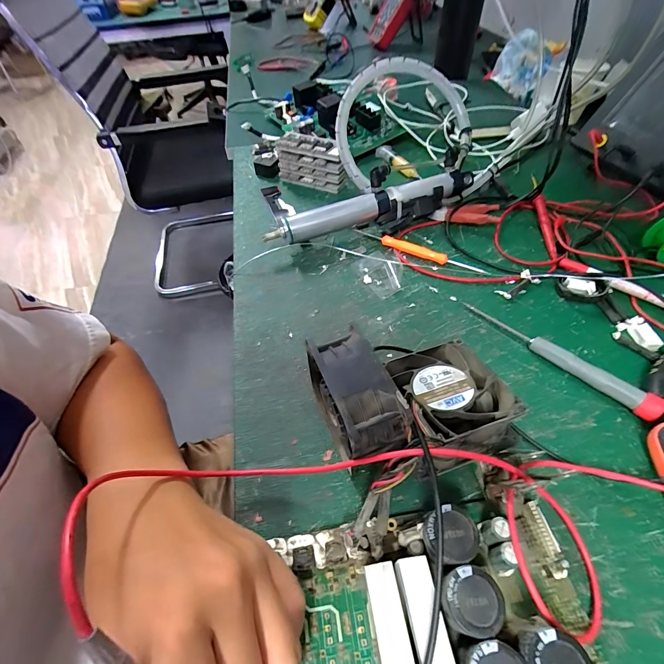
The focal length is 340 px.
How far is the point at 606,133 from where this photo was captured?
464 millimetres

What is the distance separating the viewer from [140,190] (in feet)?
3.796

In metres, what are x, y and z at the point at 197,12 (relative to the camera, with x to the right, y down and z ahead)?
(-0.535, -1.273, 1.362)

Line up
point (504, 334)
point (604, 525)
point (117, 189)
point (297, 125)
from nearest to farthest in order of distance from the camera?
point (604, 525), point (504, 334), point (297, 125), point (117, 189)

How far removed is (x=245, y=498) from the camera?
0.247 meters

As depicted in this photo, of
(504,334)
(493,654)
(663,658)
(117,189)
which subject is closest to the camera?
(493,654)

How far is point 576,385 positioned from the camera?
292mm

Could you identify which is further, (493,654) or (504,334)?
(504,334)

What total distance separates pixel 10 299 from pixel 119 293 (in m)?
1.406

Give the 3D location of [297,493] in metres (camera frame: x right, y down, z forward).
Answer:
(-0.025, 0.117, 0.247)

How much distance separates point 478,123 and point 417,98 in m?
0.189

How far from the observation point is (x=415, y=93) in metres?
0.710

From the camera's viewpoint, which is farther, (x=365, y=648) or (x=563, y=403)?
(x=563, y=403)

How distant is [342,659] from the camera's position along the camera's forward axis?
0.189m

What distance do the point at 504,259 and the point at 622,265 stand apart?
12.0cm

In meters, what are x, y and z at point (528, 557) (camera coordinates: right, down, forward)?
(0.123, 0.141, 0.214)

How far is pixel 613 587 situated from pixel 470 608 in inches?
4.13

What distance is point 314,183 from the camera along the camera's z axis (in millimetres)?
504

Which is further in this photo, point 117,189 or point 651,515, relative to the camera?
point 117,189

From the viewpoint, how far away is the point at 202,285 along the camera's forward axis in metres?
1.460

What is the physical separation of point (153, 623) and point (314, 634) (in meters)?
0.101

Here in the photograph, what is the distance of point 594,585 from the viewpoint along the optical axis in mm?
207

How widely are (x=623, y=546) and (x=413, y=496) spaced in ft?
0.439
